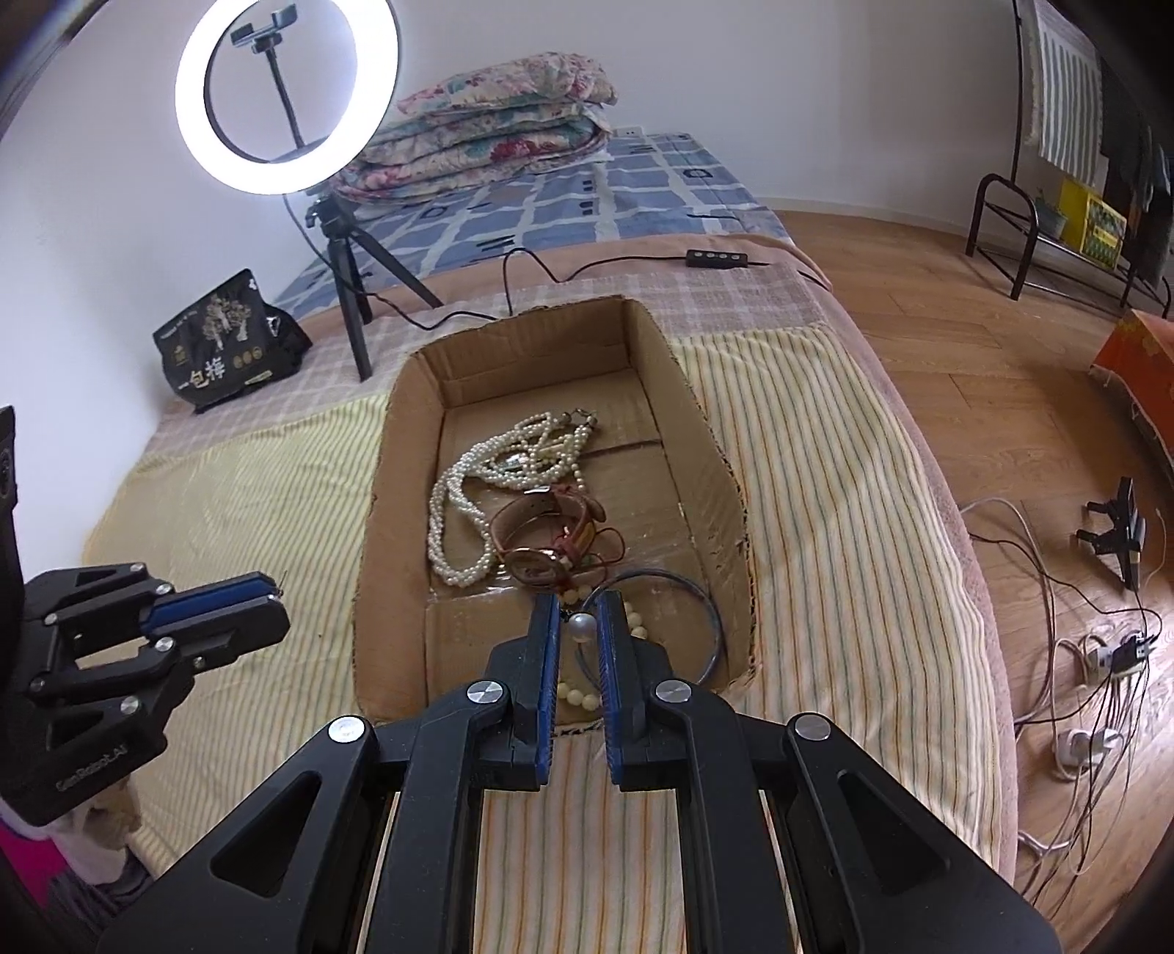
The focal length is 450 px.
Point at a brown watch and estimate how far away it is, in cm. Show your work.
Position in the image: (569, 508)
Opposite edges: (515, 578), (567, 486)
Apparent size = sqrt((567 - 515)^2 + (578 - 486)^2) = 106 px
True size: about 5.8 cm
Distance from the camera = focal length * true size / apparent size = 450 * 5.8 / 106 = 24.6 cm
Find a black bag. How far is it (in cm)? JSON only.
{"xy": [230, 343], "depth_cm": 43.2}
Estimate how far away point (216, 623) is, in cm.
10.9
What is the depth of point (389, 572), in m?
0.22
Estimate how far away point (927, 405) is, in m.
0.68
